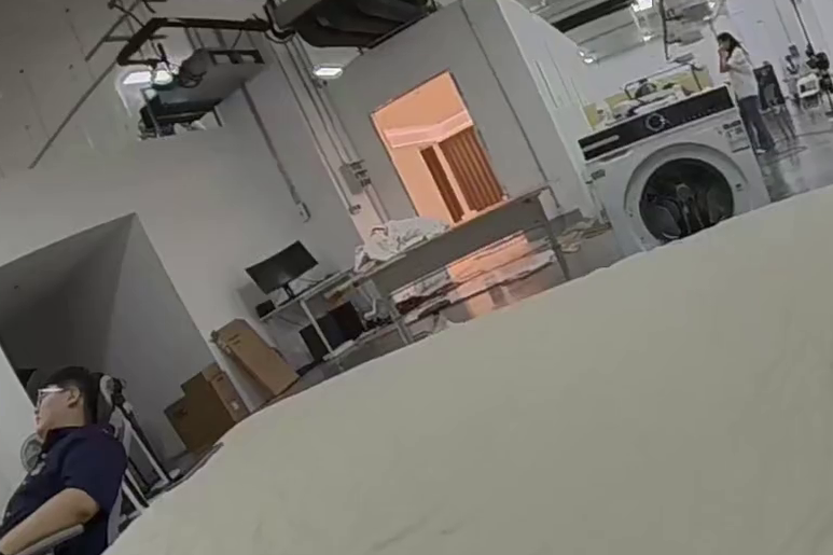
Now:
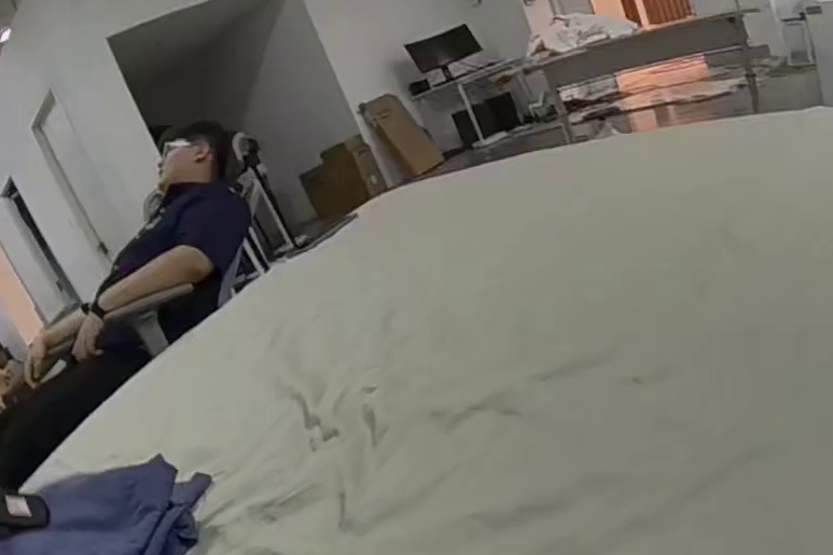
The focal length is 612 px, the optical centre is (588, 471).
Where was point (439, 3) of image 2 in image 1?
[272, 223]
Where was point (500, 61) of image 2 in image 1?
[336, 273]
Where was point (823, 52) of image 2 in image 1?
[614, 210]
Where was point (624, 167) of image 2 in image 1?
[439, 362]
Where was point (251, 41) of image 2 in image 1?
[103, 280]
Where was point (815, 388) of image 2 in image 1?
[571, 502]
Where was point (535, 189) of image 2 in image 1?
[369, 396]
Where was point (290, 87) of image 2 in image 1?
[144, 322]
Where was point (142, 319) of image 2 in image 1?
out of view
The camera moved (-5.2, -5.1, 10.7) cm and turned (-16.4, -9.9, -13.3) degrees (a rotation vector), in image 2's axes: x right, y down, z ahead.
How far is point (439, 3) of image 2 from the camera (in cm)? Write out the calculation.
Match in image 1: (272, 223)
Lens distortion: too large to triangulate
Depth by eye ≈ 519.7 cm
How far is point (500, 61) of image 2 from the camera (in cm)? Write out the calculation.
Match in image 1: (336, 273)
Lens distortion: too large to triangulate
Depth by eye ≈ 548.3 cm
